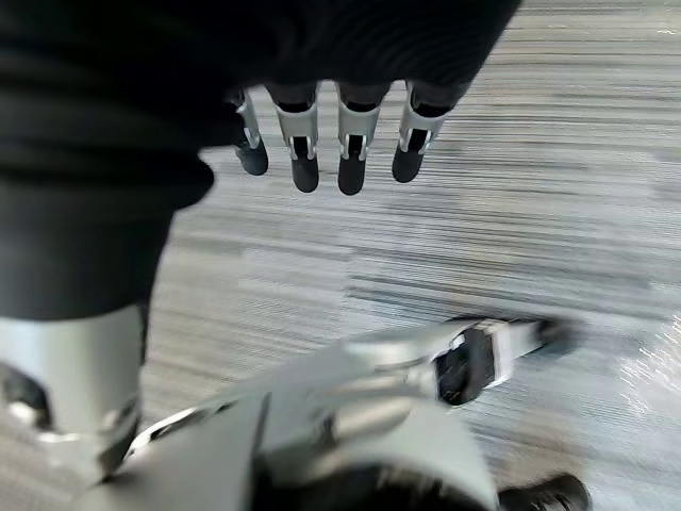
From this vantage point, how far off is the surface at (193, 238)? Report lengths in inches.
Roughly 27.3 inches.
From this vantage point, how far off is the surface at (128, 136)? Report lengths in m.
Roughly 0.052 meters.
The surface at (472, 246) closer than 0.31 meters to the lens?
No.
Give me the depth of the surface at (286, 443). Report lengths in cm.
Roughly 14.1 centimeters.
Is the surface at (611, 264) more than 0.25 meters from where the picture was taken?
Yes.
